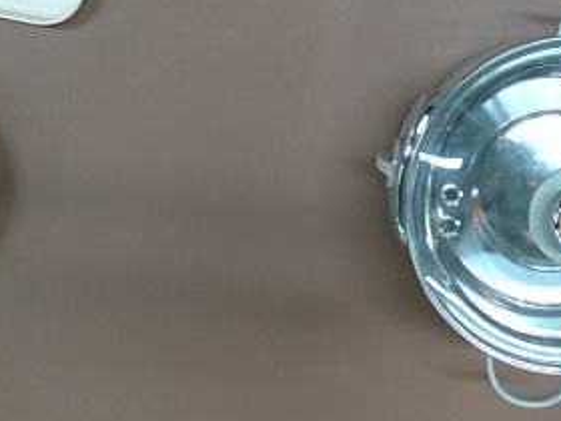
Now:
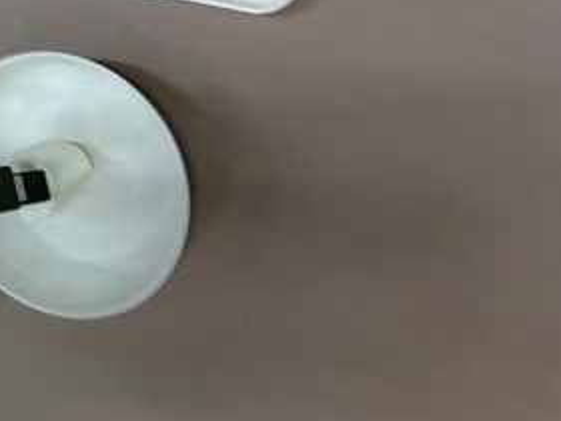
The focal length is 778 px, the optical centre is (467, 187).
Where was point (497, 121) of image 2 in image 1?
[249, 114]
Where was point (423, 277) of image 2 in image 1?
[190, 248]
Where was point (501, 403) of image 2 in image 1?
[261, 355]
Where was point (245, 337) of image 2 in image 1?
[29, 311]
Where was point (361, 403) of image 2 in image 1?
[138, 365]
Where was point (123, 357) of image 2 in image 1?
out of view
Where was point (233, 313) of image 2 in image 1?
[18, 290]
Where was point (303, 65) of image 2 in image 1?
[83, 69]
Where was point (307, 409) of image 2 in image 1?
[88, 374]
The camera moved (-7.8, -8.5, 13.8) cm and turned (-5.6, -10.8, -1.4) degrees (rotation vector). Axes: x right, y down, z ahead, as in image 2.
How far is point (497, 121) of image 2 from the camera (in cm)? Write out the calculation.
Same point in image 1: (249, 114)
Lens distortion: small
Without the rotation = (249, 114) rotated by (5.6, 10.8, 1.4) degrees = (402, 36)
Disparity in x = 402 - 497 = -95 px
Pixels from centre = 402 - 467 = -65 px
Depth = (focal length * move right - pixels from centre * move ahead) / disparity = (778 * (-7.8) - (-65) * 13.8) / (-95) = (-6068.4 - (-897)) / (-95) = -5171.4 / (-95) = 54.4 cm
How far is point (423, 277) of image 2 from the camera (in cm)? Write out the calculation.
Same point in image 1: (190, 248)
Lens distortion: small
Without the rotation = (190, 248) rotated by (5.6, 10.8, 1.4) degrees = (347, 166)
Disparity in y = 166 - 277 = -111 px
Pixels from centre = 166 - 187 = -21 px
Depth = (focal length * move down - pixels from centre * move ahead) / disparity = (778 * (-8.5) - (-21) * 13.8) / (-111) = (-6613 - (-289.8)) / (-111) = -6323.2 / (-111) = 57.0 cm
